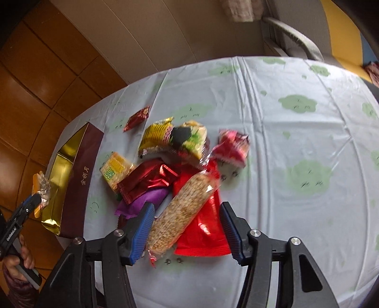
- how far is it the yellow-green packet at (173, 140) to the cloud-print tablecloth at (296, 142)
I need it in cm. Reply in plain English.
- Straight-line distance, the yellow-green packet at (173, 140) to the cloud-print tablecloth at (296, 142): 15.9 cm.
- Tell me how far it is between the dark red packet at (147, 180) and the pink packet at (232, 147). I need it in cm. Use a full sentence.
- The segment joining the dark red packet at (147, 180) and the pink packet at (232, 147) has a length of 10.3 cm.
- Which is closer: the dark red packet at (147, 180), the cracker pack at (116, 171)? Use a full sentence.
- Of the dark red packet at (147, 180) and the cracker pack at (116, 171), the shallower in depth is the dark red packet.
- What depth does the camera see the yellow-green packet at (173, 140) at in cm? Use a full sentence.
- Looking through the camera, the yellow-green packet at (173, 140) is about 17.4 cm away.
- distance from the cracker pack at (116, 171) to pixel (177, 146) in cm? Use a full sentence.
- Going straight from the cracker pack at (116, 171) to pixel (177, 146) covers 11.0 cm.
- So how far away from us is the cloud-print tablecloth at (296, 142) in this picture in cm? Use a full sentence.
- Along the camera's viewing axis, the cloud-print tablecloth at (296, 142) is 14.5 cm out.
- So how far is pixel (143, 157) from pixel (132, 197) in cm? Tell me briefly.
- From pixel (143, 157) to pixel (132, 197) it is 8.9 cm.
